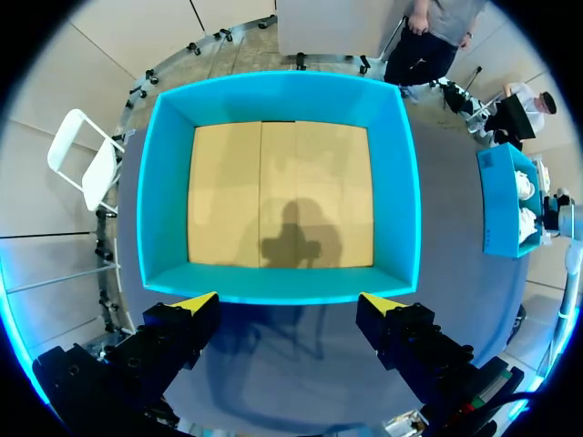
Which lies at a shorter distance from the camera: pixel (312, 212) or pixel (386, 92)?
Pixel (386, 92)
Please give distance of pixel (228, 381) from pixel (312, 212).
46.0 centimeters
Find the distance between pixel (228, 381) and the camera.
34.5 centimeters
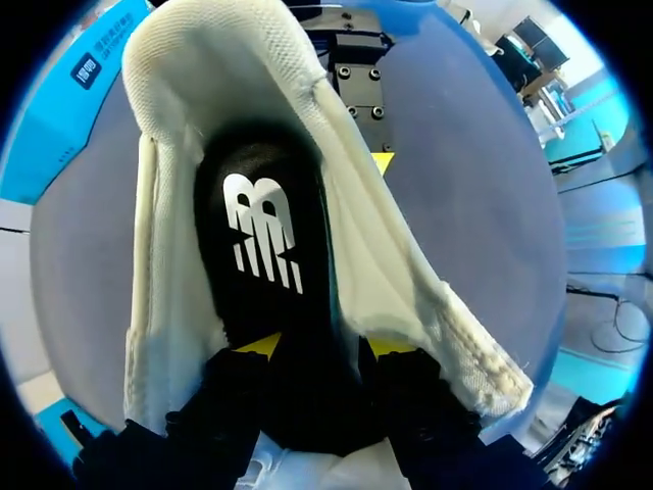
Which lies at a shorter distance from the camera: pixel (505, 218) or pixel (420, 315)?
Pixel (420, 315)
Please give distance of pixel (496, 287) from pixel (505, 218).
6.6 centimeters
Find the distance between pixel (445, 133) and the camera.
14.9 centimeters
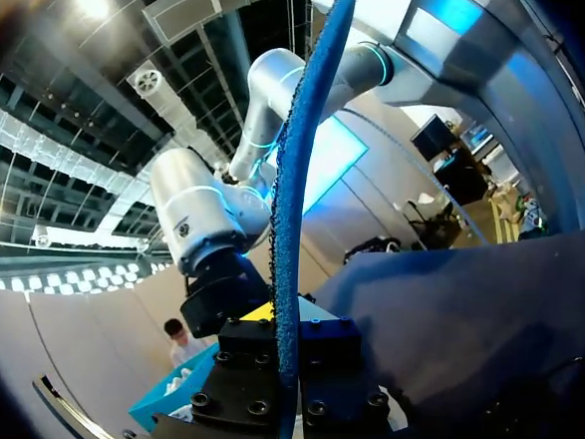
Which lies at a shorter distance from the camera: pixel (330, 250) or pixel (185, 118)?
Pixel (330, 250)
Please give distance of pixel (239, 90) from pixel (309, 281).
489.1 centimeters
Find the distance between pixel (340, 228) and the camera.
218.6 centimeters
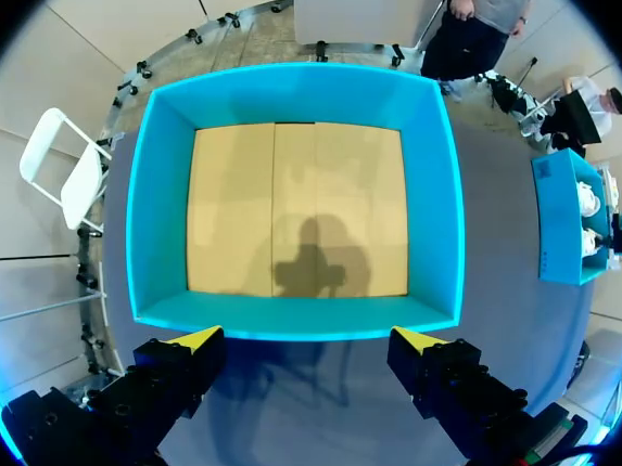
Which lies at a shorter distance from the camera: pixel (420, 290) or pixel (497, 311)?
Pixel (420, 290)
Please give distance of pixel (202, 303) from pixel (377, 101).
36.5 centimeters
Find the distance between pixel (364, 224) and the camera.
34.0 centimeters
